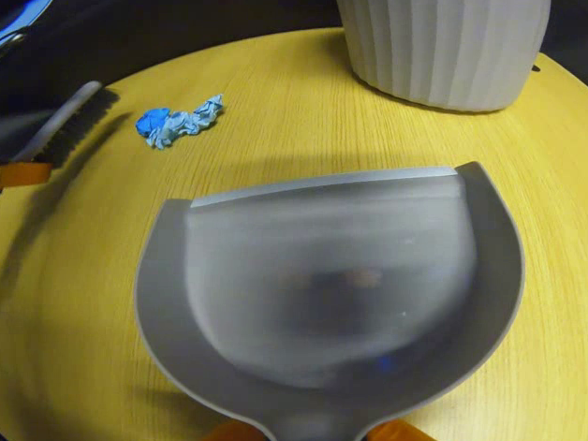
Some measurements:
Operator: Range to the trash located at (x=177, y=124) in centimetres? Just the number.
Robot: 26.0
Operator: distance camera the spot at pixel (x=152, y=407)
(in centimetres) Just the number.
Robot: 13.8
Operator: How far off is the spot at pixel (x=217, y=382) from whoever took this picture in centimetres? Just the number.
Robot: 11.7
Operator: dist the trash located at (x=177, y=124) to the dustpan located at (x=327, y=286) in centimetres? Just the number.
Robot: 22.3
